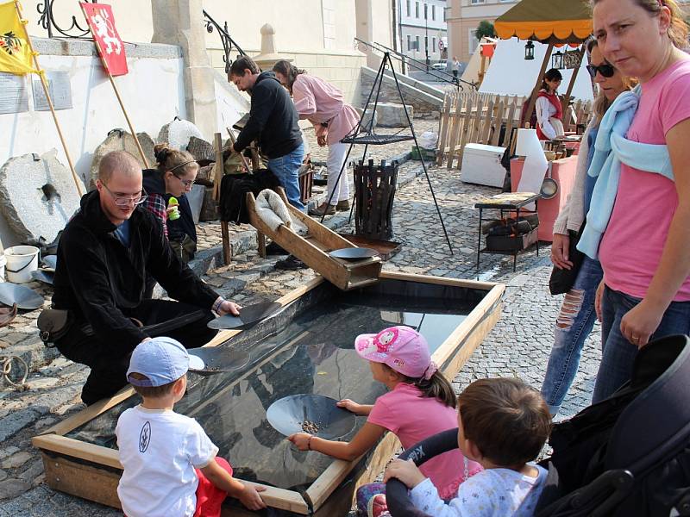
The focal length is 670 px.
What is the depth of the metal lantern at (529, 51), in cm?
1134.8
